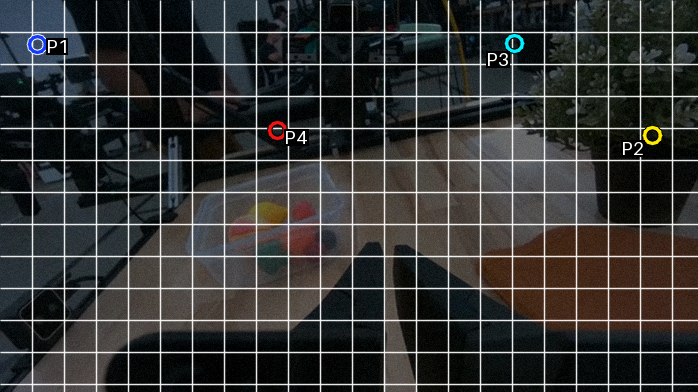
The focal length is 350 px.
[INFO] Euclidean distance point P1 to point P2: 5.300 meters
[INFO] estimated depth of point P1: 3.802 meters
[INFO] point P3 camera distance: 5.360 meters
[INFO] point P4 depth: 1.079 meters
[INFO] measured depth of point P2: 0.280 meters
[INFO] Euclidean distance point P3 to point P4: 5.535 meters
